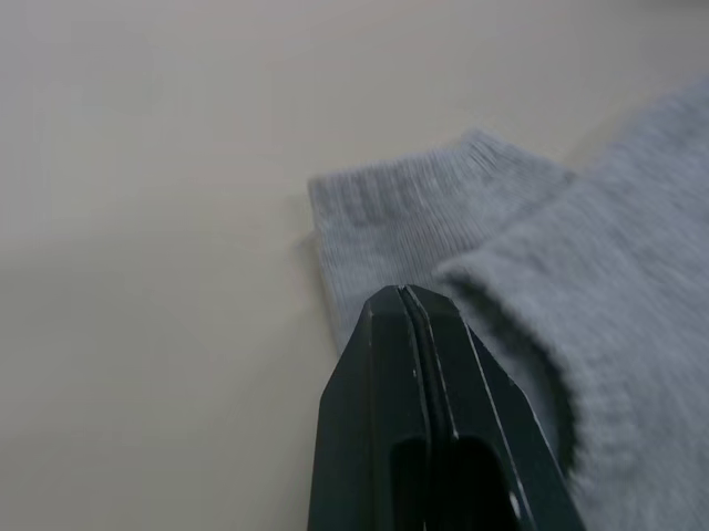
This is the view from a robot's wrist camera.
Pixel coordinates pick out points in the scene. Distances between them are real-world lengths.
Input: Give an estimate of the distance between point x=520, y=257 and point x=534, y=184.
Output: 27 mm
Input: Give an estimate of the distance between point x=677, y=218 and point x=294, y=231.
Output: 100 mm
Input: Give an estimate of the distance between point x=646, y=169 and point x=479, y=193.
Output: 50 mm
